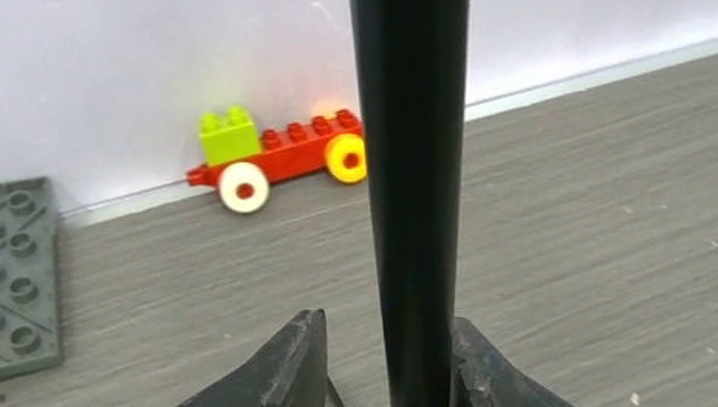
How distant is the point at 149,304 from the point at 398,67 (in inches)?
12.66

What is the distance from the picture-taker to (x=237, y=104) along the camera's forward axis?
0.42m

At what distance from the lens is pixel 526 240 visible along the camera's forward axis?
370 mm

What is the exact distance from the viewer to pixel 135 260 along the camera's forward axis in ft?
1.25

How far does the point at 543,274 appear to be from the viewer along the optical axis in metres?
0.35

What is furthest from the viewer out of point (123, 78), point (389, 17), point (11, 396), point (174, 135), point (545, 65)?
point (545, 65)

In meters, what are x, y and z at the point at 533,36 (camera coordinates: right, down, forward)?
(0.117, -0.111, 0.449)

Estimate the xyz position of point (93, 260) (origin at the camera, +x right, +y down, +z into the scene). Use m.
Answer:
(-0.150, 0.033, 0.385)

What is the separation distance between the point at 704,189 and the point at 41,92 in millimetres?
380

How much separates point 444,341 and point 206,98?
335mm

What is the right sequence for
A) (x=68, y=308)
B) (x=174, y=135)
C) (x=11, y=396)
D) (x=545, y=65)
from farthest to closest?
(x=545, y=65), (x=174, y=135), (x=68, y=308), (x=11, y=396)

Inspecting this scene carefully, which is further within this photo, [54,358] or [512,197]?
[512,197]

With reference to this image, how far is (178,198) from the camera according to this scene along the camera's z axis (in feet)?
1.35

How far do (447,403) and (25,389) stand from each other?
286 millimetres

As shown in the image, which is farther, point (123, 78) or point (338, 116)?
point (338, 116)

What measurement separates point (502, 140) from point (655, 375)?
179mm

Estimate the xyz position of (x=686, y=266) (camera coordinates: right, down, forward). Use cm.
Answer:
(17.6, 3.4, 34.7)

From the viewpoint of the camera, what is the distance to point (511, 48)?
17.72 inches

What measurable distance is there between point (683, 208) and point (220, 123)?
276 mm

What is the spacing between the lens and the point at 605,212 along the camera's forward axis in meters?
0.38

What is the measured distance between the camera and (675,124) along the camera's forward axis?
42.5cm

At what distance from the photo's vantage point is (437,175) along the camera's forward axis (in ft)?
0.26
